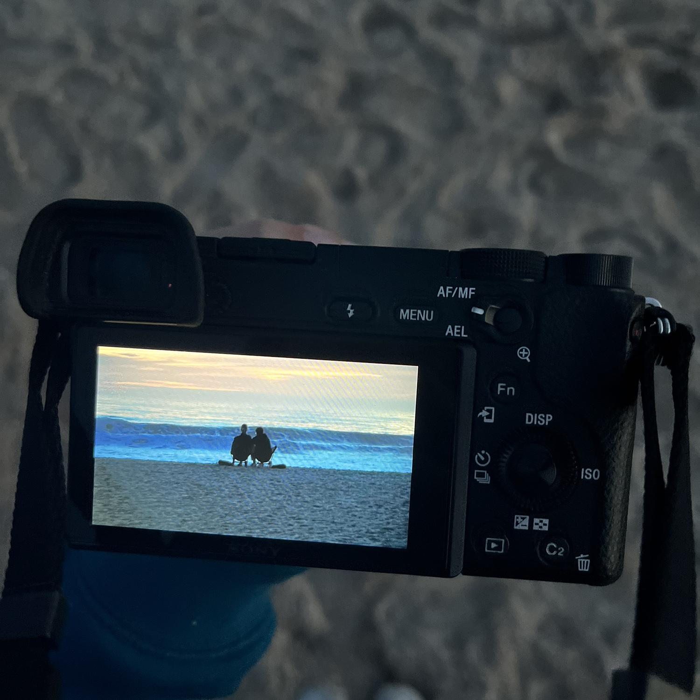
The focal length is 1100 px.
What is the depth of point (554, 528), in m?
0.225
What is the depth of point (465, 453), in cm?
22.1
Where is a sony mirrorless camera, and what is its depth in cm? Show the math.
Pixel: (341, 397)
Endpoints: (22, 305), (631, 444)
Size in pixels = √((631 − 22)² + (444 − 305)²) = 625 px
True size ≈ 12.6 cm
Depth = focal length × true size ÷ size in pixels = 1100 × 12.6 ÷ 625 = 22.2 cm
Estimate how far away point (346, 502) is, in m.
0.224
